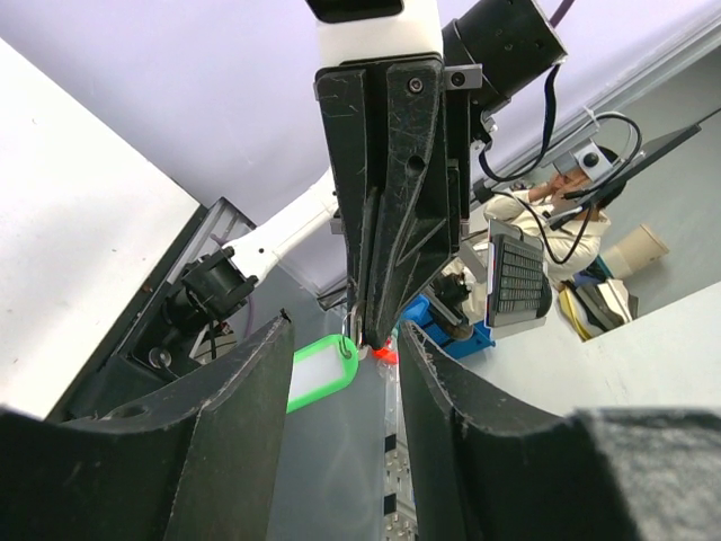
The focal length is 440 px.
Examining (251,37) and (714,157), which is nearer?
(251,37)

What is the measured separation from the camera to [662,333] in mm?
2143

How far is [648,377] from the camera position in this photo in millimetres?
2057

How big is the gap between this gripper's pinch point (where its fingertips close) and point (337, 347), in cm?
2.6

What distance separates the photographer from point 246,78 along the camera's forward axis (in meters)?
0.719

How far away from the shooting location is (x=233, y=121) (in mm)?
764

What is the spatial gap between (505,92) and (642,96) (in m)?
0.547

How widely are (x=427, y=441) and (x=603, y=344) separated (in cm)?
259.2

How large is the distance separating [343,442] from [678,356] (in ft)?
6.433

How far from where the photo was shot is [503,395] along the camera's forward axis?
0.274 feet

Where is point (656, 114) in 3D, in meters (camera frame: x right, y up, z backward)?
(2.059, 1.113, -3.024)

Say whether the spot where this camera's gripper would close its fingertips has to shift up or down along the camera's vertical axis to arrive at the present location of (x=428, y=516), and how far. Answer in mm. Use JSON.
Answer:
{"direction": "down", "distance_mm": 28}

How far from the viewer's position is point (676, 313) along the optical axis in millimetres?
2162

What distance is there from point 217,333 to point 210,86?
0.406 metres

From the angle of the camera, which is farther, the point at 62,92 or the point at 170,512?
the point at 62,92

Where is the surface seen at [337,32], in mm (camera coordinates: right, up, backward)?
(-10, 112, -203)

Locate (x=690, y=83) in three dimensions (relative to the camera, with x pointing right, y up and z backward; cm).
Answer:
(228.0, 131.6, -300.9)

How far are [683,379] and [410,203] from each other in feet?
7.589

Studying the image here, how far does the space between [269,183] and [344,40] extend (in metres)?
0.654

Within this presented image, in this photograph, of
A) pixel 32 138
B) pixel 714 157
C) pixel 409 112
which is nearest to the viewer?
pixel 409 112

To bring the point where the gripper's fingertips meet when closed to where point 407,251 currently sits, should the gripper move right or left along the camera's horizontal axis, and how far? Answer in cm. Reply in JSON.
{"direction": "right", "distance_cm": 2.8}

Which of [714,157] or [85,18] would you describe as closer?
[85,18]

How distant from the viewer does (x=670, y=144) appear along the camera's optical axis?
1.792 ft

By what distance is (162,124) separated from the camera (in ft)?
2.534

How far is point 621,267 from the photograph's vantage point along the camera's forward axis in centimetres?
265.1

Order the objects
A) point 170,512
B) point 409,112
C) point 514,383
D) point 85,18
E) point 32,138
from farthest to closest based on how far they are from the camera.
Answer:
point 514,383, point 85,18, point 32,138, point 409,112, point 170,512

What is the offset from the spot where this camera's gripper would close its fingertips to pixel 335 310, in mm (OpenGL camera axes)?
(-45, -59, -823)
